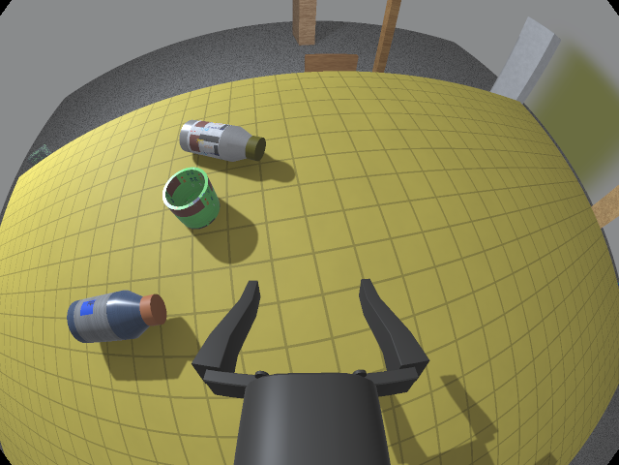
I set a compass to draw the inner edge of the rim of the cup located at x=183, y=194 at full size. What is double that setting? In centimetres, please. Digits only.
4.7

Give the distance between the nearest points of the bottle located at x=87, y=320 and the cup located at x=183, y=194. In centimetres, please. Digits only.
8.2

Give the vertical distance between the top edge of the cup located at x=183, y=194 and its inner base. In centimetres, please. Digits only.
4.0

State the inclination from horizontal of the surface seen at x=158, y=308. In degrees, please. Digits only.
90

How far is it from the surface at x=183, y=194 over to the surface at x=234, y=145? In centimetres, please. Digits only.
8.4

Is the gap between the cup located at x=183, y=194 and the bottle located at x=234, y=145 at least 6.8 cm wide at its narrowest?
no

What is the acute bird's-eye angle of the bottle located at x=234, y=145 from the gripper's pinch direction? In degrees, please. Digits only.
20

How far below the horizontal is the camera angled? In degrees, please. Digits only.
65

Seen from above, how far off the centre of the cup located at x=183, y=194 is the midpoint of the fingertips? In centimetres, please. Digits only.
16.6

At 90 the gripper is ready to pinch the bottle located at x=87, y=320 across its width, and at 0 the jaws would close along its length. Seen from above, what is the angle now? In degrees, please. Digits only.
16

